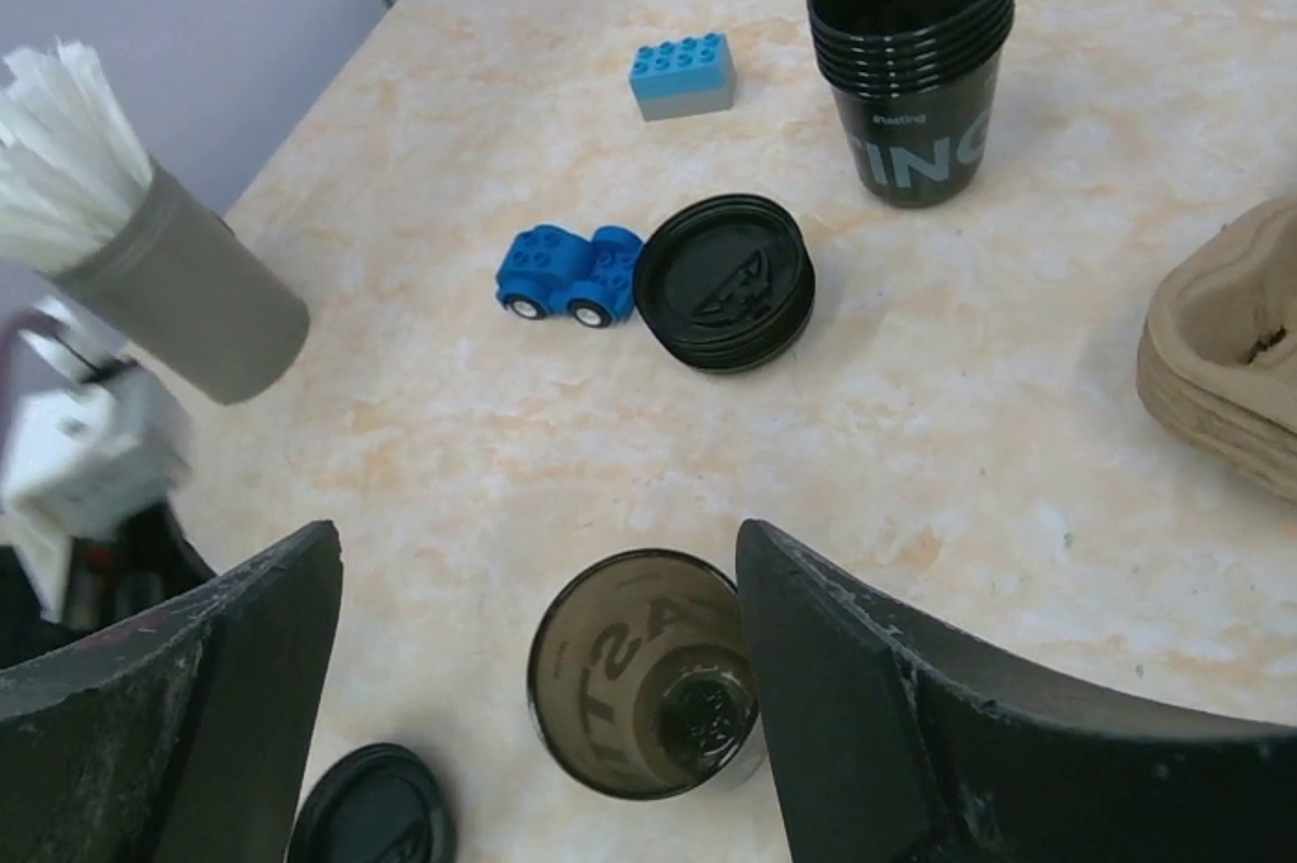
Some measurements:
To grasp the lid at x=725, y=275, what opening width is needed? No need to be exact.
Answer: 89 millimeters.
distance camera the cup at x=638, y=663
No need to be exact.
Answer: 341 millimeters.
